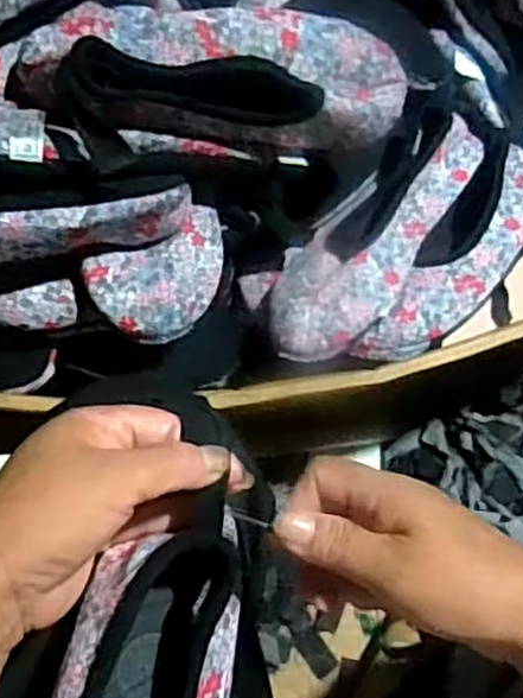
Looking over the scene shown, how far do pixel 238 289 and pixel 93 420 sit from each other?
366mm

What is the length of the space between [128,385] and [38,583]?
1.239 ft

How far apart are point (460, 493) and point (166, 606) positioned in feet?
1.618

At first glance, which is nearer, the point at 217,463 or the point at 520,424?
the point at 217,463

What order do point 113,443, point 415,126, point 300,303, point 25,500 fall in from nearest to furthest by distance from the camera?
point 25,500 → point 113,443 → point 300,303 → point 415,126

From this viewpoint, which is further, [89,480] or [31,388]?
[31,388]

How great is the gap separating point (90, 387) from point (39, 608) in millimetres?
368

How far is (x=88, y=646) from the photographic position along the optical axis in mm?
352

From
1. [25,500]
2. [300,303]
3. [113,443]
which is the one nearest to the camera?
[25,500]

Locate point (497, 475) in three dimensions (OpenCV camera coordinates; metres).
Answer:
(0.232, 0.125, 0.813)

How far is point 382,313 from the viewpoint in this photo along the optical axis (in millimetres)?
660

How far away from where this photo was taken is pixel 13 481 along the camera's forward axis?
0.331 meters

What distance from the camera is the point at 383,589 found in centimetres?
34.2

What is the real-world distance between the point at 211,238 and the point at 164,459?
320 mm

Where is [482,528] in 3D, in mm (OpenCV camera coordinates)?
(94, 76, 349)

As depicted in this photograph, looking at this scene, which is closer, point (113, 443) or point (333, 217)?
point (113, 443)

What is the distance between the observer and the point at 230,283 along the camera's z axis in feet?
2.351

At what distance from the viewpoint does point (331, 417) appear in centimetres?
85.1

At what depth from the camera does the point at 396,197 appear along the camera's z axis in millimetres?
681

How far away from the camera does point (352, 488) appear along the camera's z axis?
0.369 meters

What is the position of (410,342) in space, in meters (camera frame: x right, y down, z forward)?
(0.119, -0.005, 0.665)

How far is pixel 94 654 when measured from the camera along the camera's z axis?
349mm

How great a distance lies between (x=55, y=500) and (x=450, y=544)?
6.33 inches
